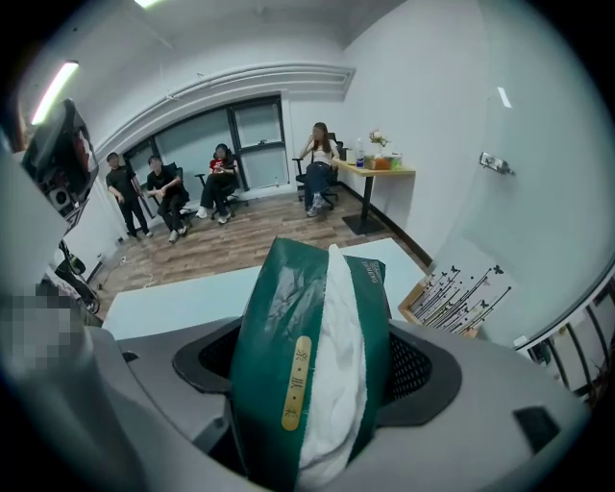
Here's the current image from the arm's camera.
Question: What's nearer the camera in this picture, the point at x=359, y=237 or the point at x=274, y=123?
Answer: the point at x=359, y=237

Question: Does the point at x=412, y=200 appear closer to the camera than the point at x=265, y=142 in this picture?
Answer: yes

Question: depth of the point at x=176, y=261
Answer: 151 cm

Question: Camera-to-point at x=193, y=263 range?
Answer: 149 cm

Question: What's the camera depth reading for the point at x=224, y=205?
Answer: 213 cm

